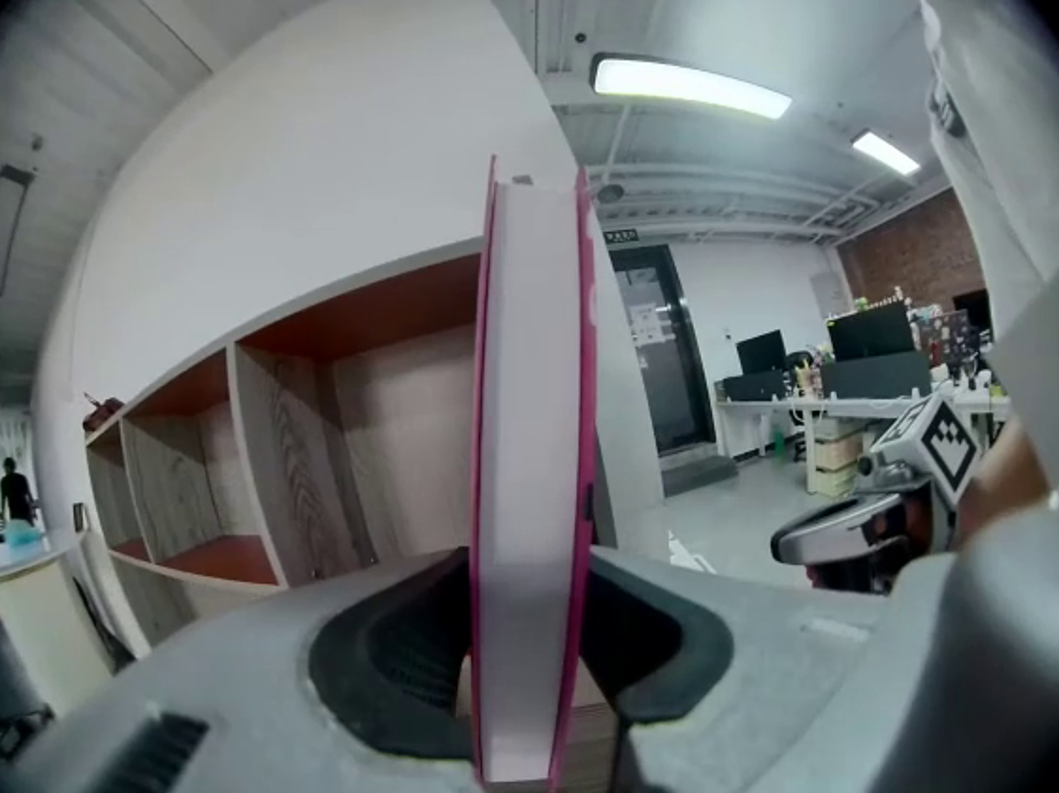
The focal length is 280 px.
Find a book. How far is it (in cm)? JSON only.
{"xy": [536, 500], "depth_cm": 7.9}
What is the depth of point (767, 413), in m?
2.758
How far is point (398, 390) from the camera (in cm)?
29.6
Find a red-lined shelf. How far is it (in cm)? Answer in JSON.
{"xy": [293, 405], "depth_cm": 22.5}
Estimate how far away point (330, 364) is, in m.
0.289
